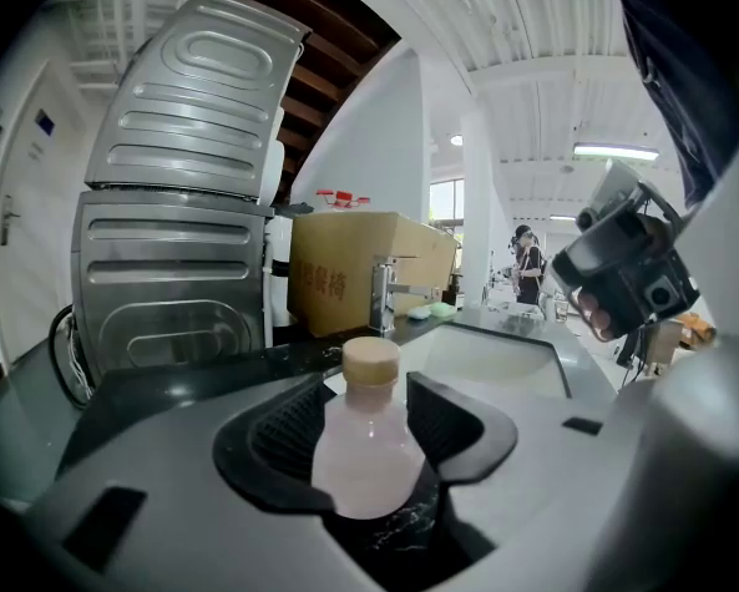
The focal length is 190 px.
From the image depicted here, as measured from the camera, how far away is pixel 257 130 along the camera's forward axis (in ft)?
1.200

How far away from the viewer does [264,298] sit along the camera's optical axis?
510mm

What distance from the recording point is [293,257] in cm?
76.8

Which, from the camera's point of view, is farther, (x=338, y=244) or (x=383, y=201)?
(x=383, y=201)

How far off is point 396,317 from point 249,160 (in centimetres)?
60.8

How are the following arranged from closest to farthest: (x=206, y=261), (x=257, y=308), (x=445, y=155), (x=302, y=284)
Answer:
1. (x=206, y=261)
2. (x=257, y=308)
3. (x=302, y=284)
4. (x=445, y=155)

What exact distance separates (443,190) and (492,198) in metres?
5.430

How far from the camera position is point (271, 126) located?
0.388 metres

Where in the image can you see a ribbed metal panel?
[175, 217]

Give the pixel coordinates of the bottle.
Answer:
(364, 448)

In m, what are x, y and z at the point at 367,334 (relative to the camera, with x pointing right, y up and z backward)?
(-0.005, -0.082, -0.392)

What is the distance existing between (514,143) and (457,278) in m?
2.844

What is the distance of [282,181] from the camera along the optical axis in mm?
1721

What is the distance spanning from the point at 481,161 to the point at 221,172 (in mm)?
1946

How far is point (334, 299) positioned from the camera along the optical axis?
587mm

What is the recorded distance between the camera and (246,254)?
1.462ft

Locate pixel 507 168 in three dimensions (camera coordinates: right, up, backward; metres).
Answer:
(2.343, 2.107, -2.344)

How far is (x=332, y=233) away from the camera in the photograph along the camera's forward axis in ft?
1.880

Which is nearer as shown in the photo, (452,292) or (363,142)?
(452,292)
